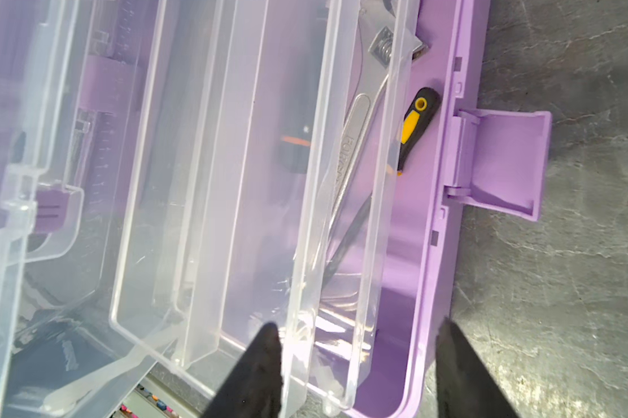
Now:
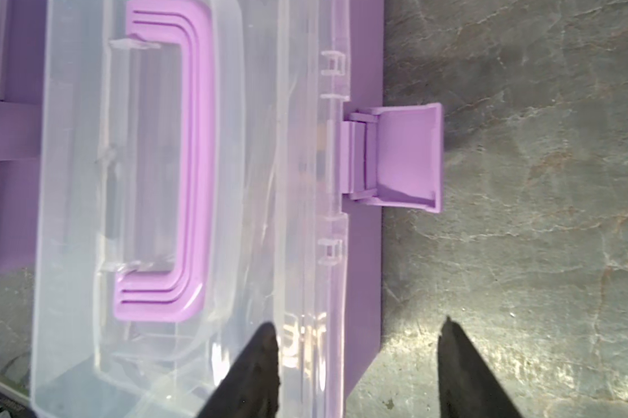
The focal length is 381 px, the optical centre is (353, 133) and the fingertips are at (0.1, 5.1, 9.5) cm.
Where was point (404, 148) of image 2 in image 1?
[505, 152]
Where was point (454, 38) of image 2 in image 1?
[562, 51]
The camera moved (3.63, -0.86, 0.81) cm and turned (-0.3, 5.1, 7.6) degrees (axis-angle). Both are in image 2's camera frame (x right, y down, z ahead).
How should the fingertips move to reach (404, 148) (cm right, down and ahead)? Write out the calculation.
Same point in image 1: (505, 152)
Lens distortion: small
With the camera's turn undone = (505, 152) rotated by (0.3, -5.1, -7.6) degrees = (468, 132)
Parallax in x = 468 - 404 = 64 px
Pixels from centre = 468 - 353 = 115 px
Depth = (focal length · move right - pixels from centre · move ahead) / parallax = (381 · 3.63 - 115 · 0.81) / 64 = (1383.03 - 93.15) / 64 = 1289.88 / 64 = 20.2 cm
Right of the camera = (x - centre x) · depth / focal length = (404 - 353) · 20.2 / 381 = 2.7 cm
Down from the camera = (y - centre y) · depth / focal length = (148 - 133) · 20.2 / 381 = 0.8 cm
From the fingertips = (right, down, depth) - fingertips = (2.7, 0.8, 20.2) - (0.1, 5.1, 9.5) = (2.6, -4.3, 10.7) cm
Would the fingertips close on that exact spot? no
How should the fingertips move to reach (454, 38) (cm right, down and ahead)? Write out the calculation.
Same point in image 1: (562, 51)
Lens distortion: small
With the camera's turn undone = (562, 51) rotated by (0.3, -5.1, -7.6) degrees = (508, 29)
Parallax in x = 508 - 454 = 54 px
Pixels from centre = 508 - 353 = 155 px
Depth = (focal length · move right - pixels from centre · move ahead) / parallax = (381 · 3.63 - 155 · 0.81) / 54 = (1383.03 - 125.55) / 54 = 1257.48 / 54 = 23.3 cm
Right of the camera ≈ 6.3 cm
Down from the camera ≈ -5.4 cm
From the fingertips = (right, down, depth) - fingertips = (6.3, -5.4, 23.3) - (0.1, 5.1, 9.5) = (6.2, -10.5, 13.8) cm
Would the fingertips close on that exact spot? no
